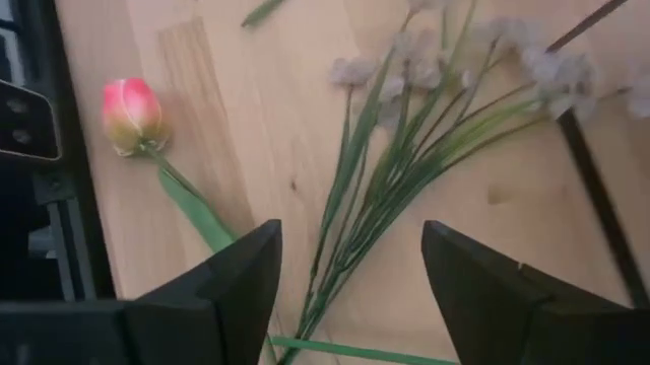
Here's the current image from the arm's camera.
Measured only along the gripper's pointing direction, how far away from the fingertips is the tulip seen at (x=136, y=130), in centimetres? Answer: 8.6 centimetres
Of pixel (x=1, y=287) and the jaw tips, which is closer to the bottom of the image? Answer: Pixel (x=1, y=287)
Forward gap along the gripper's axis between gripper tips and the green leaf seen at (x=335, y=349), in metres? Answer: 0.042 metres
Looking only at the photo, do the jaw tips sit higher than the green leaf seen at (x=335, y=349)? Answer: Yes
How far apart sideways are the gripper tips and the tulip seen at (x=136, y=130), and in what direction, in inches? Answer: Left: 4.6 inches
